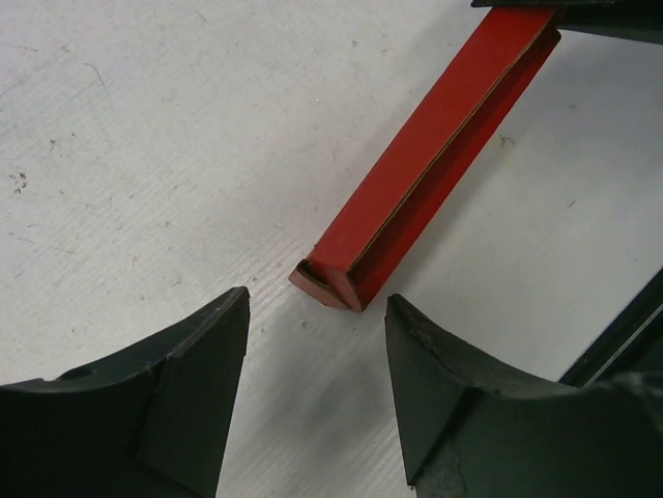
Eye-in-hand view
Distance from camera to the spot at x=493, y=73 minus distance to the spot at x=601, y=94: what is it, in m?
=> -0.101m.
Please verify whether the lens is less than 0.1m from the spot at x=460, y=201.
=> No.
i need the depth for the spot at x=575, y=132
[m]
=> 0.222m.
